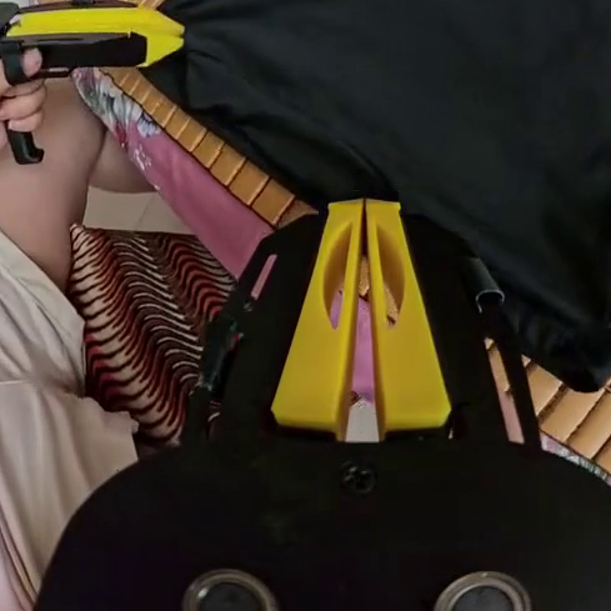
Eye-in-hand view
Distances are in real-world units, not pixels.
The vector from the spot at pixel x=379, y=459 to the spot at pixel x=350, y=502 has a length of 8 mm.
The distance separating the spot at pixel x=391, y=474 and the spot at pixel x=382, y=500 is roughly 5 mm.
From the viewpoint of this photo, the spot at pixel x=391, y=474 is 53 mm away.
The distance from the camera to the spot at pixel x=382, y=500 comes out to 50 mm.
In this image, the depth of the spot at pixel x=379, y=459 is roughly 55 mm.
